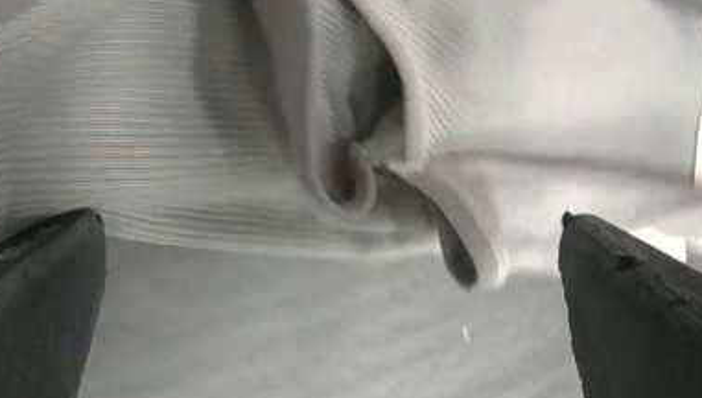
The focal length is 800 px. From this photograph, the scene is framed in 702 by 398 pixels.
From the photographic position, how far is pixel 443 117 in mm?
167

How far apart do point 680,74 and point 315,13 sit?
0.123m

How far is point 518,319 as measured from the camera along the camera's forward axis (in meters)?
0.237

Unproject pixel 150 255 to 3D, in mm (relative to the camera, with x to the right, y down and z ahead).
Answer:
(-40, 11, 161)

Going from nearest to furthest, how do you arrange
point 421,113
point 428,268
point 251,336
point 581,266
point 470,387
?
point 581,266
point 421,113
point 251,336
point 428,268
point 470,387

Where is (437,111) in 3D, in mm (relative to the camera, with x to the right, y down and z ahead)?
(18, -18, 166)

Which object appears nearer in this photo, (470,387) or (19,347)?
(19,347)

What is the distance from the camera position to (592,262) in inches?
5.15

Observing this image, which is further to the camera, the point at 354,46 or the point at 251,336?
the point at 251,336

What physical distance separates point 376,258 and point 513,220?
37 mm

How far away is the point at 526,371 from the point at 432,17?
126 mm

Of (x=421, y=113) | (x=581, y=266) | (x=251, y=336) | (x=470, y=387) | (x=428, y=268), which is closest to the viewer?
(x=581, y=266)

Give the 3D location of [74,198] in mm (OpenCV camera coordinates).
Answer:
(-49, 0, 140)

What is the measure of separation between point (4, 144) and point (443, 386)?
0.140m

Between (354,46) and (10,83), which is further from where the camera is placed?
(354,46)

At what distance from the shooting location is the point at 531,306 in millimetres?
240

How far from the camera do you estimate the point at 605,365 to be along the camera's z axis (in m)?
0.126

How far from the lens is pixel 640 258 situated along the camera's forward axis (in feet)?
0.381

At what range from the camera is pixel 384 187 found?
0.551 ft

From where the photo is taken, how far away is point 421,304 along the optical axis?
0.211 m

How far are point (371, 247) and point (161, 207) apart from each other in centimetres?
5.6

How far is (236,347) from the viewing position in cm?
17.9

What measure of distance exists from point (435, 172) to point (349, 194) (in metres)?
0.019
